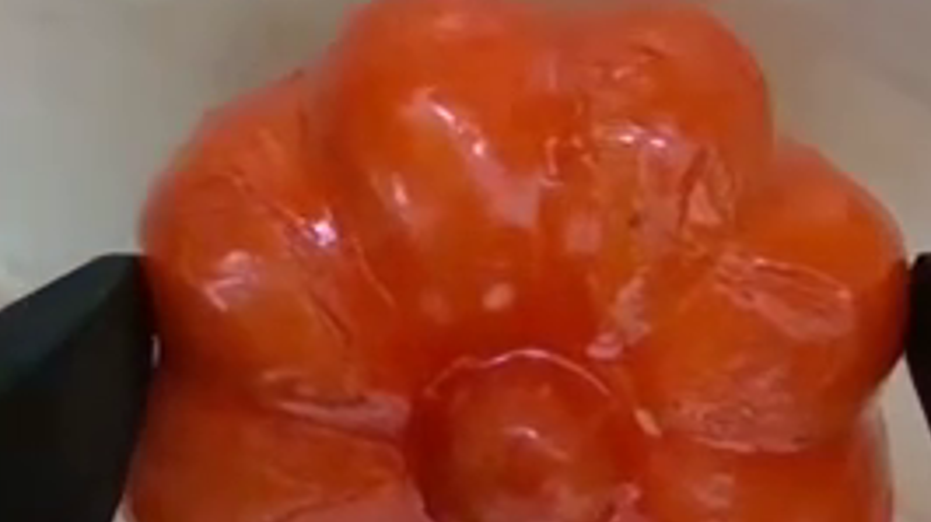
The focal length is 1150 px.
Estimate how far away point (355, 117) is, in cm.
9.9
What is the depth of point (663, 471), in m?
0.098
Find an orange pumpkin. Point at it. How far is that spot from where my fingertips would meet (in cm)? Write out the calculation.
Where the fingertips would meet: pixel (559, 316), depth ≈ 10.9 cm
Orange pumpkin: pixel (519, 369), depth ≈ 9.5 cm
Forward = object depth - fingertip depth = 9.5 - 10.9 = -1.4 cm
Right of the fingertips ≈ -0.5 cm
Down from the fingertips ≈ 0.2 cm
Straight-line distance = √(forward² + right² + down²) = √((-1.4)² + (-0.5)² + 0.2²) = 1.5 cm
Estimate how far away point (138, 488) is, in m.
0.103
